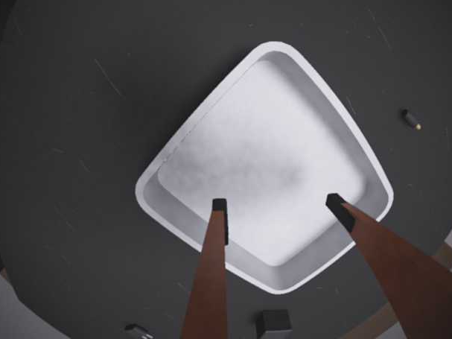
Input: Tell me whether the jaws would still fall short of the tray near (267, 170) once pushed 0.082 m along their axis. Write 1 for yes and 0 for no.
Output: 0
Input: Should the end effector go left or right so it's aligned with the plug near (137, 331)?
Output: Looks like left.
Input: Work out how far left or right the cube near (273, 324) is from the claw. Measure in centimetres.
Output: 3.2 cm to the right, more or less.
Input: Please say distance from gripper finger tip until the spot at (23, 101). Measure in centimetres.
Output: About 26.8 cm from the spot at (23, 101).
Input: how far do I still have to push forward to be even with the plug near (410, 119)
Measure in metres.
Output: Looks like 0.029 m.
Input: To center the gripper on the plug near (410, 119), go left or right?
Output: Right.
